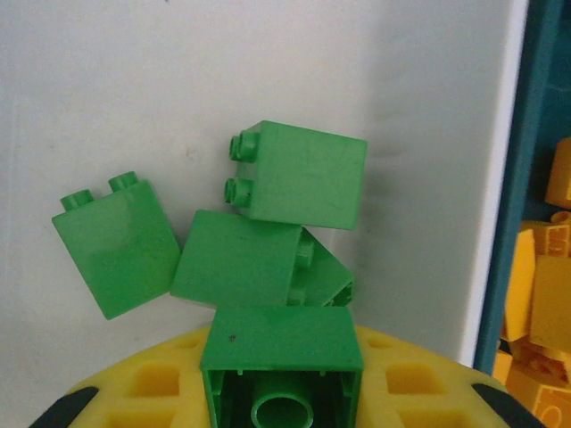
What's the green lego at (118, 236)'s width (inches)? 1.2
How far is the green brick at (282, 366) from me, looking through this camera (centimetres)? 6.4
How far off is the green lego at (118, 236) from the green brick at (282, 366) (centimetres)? 7.5
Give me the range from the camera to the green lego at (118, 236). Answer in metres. 0.113
